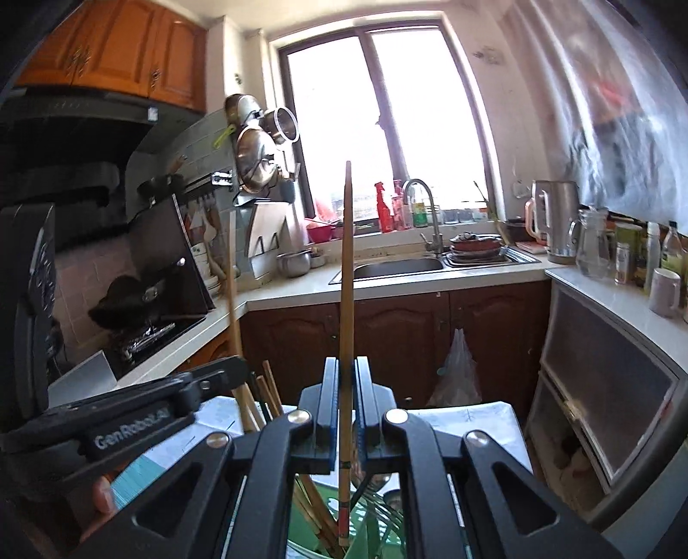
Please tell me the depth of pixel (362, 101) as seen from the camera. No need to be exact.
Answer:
Pixel (362, 101) sits about 46 in away.
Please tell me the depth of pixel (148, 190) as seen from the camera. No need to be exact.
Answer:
Pixel (148, 190) sits about 32 in away.
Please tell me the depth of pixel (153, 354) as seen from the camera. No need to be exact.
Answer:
Pixel (153, 354) sits about 22 in away.
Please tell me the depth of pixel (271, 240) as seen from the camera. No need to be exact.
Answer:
Pixel (271, 240) sits about 45 in away.
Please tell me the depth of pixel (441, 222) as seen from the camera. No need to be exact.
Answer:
Pixel (441, 222) sits about 48 in away.
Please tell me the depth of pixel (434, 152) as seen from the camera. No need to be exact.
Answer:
Pixel (434, 152) sits about 47 in away.
